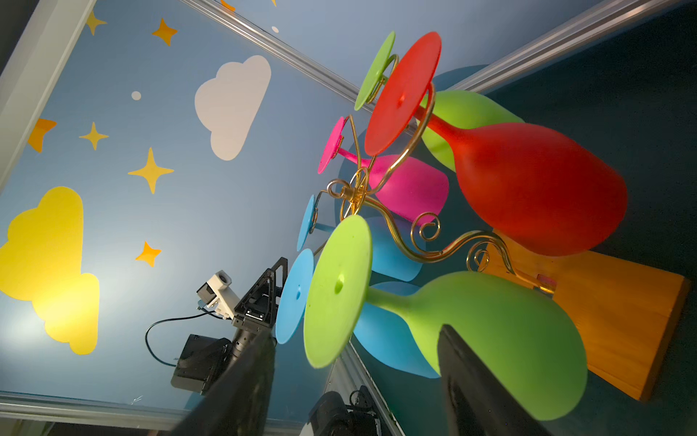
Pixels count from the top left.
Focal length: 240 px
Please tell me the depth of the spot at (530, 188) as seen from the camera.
6.3 inches
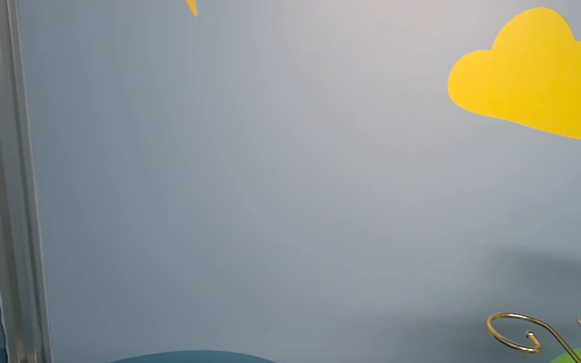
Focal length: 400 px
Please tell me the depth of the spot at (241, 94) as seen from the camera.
20.3 inches
